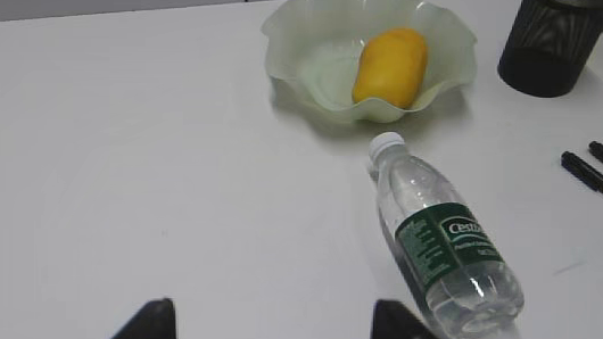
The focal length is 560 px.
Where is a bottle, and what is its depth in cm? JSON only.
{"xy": [447, 245], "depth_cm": 38.1}
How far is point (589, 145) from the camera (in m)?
0.517
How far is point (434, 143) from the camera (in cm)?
52.6
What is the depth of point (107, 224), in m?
0.455
